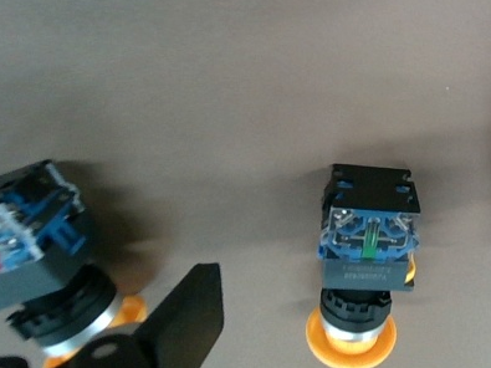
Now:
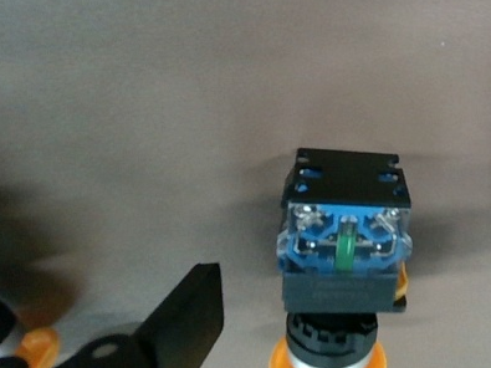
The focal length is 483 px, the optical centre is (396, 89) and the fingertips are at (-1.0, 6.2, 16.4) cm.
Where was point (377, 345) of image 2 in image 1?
[389, 317]
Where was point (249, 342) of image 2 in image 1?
[287, 313]
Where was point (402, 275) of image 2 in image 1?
[411, 263]
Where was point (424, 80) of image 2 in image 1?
[432, 114]
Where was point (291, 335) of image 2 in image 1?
[325, 305]
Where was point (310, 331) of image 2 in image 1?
[340, 303]
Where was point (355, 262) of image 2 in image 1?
[377, 252]
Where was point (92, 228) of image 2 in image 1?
[174, 220]
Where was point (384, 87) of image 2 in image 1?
[401, 119]
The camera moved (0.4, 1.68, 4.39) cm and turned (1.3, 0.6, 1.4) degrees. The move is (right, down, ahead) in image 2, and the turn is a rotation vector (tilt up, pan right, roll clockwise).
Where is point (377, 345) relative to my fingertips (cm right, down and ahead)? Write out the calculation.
Same point in image 1: (389, 317)
Lens distortion: small
With the camera's turn undone = (389, 317) rotated by (-1.3, -0.6, -1.4) degrees = (390, 331)
Parallax in y = 331 - 345 = -14 px
Pixels from centre = 331 - 89 = 242 px
Depth = (focal length * move down - pixels from centre * move ahead) / parallax = (483 * 1.68 - 242 * 4.39) / (-14) = (811.44 - 1062.38) / (-14) = -250.94 / (-14) = 17.9 cm
Right of the camera = (x - centre x) * depth / focal length = (377 - 396) * 17.9 / 483 = -0.7 cm
Down from the camera = (y - centre y) * depth / focal length = (345 - 89) * 17.9 / 483 = 9.5 cm
Offset = (right, down, depth) - fingertips = (-0.7, 9.5, 17.9) - (-1.0, 6.2, 16.4) = (0.3, 3.3, 1.5) cm
Is that point where the fingertips would close? no
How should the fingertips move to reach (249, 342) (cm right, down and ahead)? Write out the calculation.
Same point in image 1: (287, 313)
Lens distortion: small
With the camera's turn undone = (287, 313) rotated by (-1.3, -0.6, -1.4) degrees = (286, 330)
Parallax in x = 286 - 249 = 37 px
Pixels from centre = 286 - 396 = -110 px
Depth = (focal length * move right - pixels from centre * move ahead) / parallax = (483 * 0.4 - (-110) * 4.39) / 37 = (193.2 - (-482.9)) / 37 = 676.1 / 37 = 18.3 cm
Right of the camera = (x - centre x) * depth / focal length = (249 - 396) * 18.3 / 483 = -5.6 cm
Down from the camera = (y - centre y) * depth / focal length = (342 - 89) * 18.3 / 483 = 9.6 cm
Offset = (right, down, depth) - fingertips = (-5.6, 9.6, 18.3) - (-1.0, 6.2, 16.4) = (-4.6, 3.4, 1.9) cm
Is that point where the fingertips would close? no
